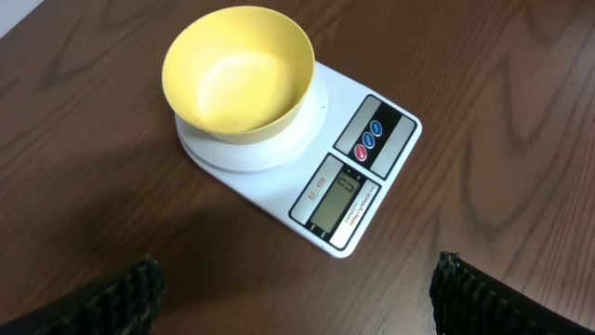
what correction lines the end effector up with the pale yellow bowl at [240, 64]? horizontal and vertical
No need to be exact.

Left: 5 cm, up: 4 cm

is the white scale at [314, 175] more right than the gripper fingers
Return a boolean.

True

Give the along-axis distance from the fingertip plane to the pale yellow bowl at [240, 64]. No need to be exact.

About 22 cm

